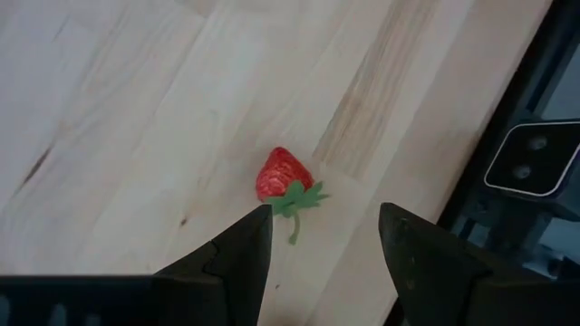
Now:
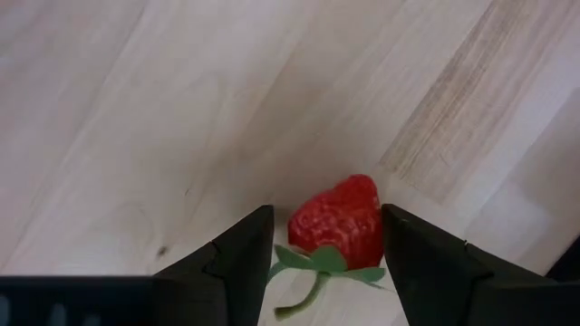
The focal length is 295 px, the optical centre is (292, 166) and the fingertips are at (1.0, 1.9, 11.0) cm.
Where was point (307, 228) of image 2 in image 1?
[269, 184]
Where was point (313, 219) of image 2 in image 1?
[271, 178]
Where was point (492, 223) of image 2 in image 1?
[390, 188]
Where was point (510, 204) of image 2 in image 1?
[400, 176]
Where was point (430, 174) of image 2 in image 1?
[344, 160]
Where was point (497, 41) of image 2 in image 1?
[368, 82]
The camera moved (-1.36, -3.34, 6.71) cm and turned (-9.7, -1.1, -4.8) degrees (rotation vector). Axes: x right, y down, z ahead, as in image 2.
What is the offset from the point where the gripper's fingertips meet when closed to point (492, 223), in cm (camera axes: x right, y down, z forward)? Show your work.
Same point in image 1: (390, 188)
Lens distortion: small
With the camera's turn undone = (390, 188) rotated by (9.7, 1.1, 4.8) degrees = (396, 146)
Disparity in x = 396 - 492 = -96 px
Pixels from centre = 396 - 292 = 104 px
Depth = (focal length * move right - pixels from centre * move ahead) / disparity = (295 * (-1.36) - 104 * 6.71) / (-96) = (-401.2 - 697.84) / (-96) = -1099.04 / (-96) = 11.4 cm
Right of the camera = (x - centre x) * depth / focal length = (492 - 292) * 11.4 / 295 = 7.7 cm
Down from the camera = (y - centre y) * depth / focal length = (223 - 166) * 11.4 / 295 = 2.2 cm
From the fingertips = (right, down, depth) - fingertips = (7.7, 2.2, 11.4) - (1.0, 1.9, 11.0) = (6.7, 0.3, 0.4) cm
Between the fingers? no
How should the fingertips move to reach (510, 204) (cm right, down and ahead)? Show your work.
Same point in image 1: (400, 176)
Lens distortion: small
With the camera's turn undone = (400, 176) rotated by (9.7, 1.1, 4.8) degrees = (408, 135)
Disparity in x = 408 - 510 = -102 px
Pixels from centre = 408 - 292 = 116 px
Depth = (focal length * move right - pixels from centre * move ahead) / disparity = (295 * (-1.36) - 116 * 6.71) / (-102) = (-401.2 - 778.36) / (-102) = -1179.56 / (-102) = 11.6 cm
Right of the camera = (x - centre x) * depth / focal length = (510 - 292) * 11.6 / 295 = 8.6 cm
Down from the camera = (y - centre y) * depth / focal length = (204 - 166) * 11.6 / 295 = 1.5 cm
From the fingertips = (right, down, depth) - fingertips = (8.6, 1.5, 11.6) - (1.0, 1.9, 11.0) = (7.6, -0.4, 0.6) cm
Between the fingers? no
